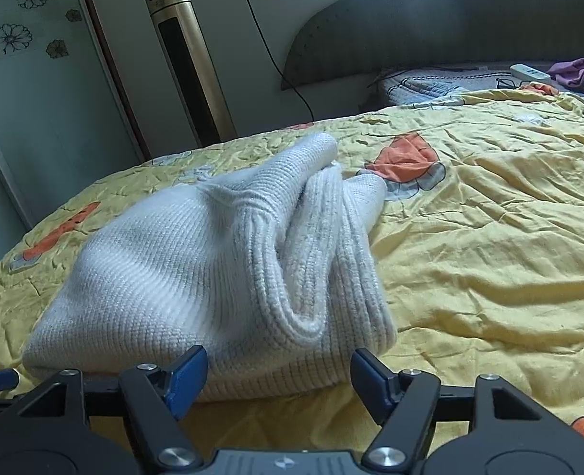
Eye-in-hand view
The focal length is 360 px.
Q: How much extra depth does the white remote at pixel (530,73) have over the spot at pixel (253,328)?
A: Approximately 698 mm.
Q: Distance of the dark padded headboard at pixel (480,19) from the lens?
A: Approximately 1141 mm.
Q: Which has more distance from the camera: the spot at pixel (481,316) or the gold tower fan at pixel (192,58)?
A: The gold tower fan at pixel (192,58).
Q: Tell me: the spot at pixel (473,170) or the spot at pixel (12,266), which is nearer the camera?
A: The spot at pixel (473,170).
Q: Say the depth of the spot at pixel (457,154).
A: Approximately 415 mm.
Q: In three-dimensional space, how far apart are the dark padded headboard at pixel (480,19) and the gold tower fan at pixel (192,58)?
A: Approximately 1160 mm.
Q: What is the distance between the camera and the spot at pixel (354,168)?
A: Approximately 437 mm.
